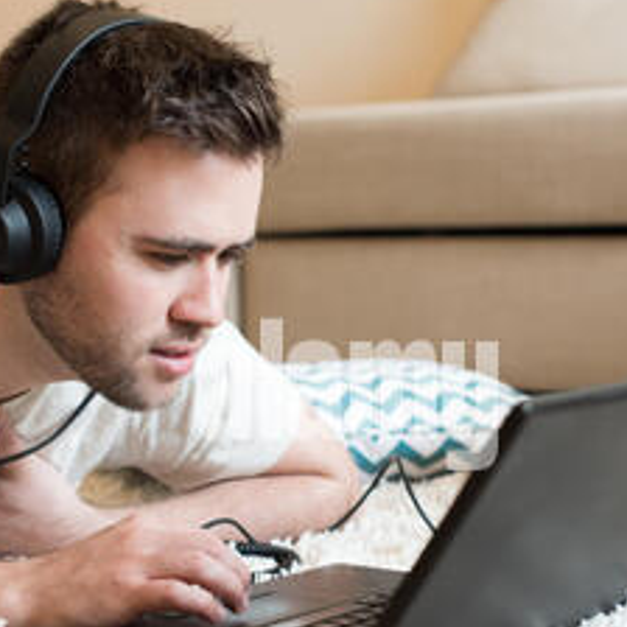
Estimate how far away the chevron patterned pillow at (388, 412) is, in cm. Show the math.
Opposite edges: (302, 393), (524, 395)
True span ≈ 26.8 cm
Span in pixels = √((524 - 302)² + (395 - 393)²) = 222 px
Focal length ≈ 1250 px
Distance from the camera = focal length × true span / span in pixels = 1250 × 26.8 / 222 = 150.9 cm
